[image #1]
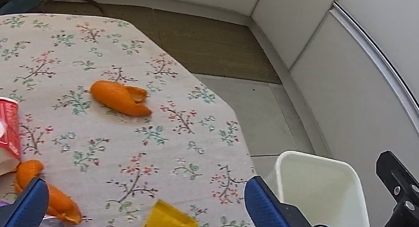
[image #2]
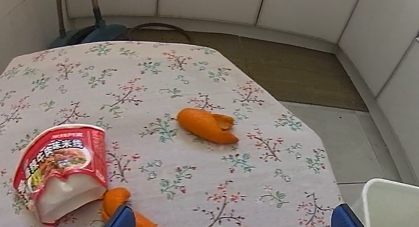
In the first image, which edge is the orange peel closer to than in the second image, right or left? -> Left.
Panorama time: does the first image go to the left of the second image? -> No.
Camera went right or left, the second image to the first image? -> Right.
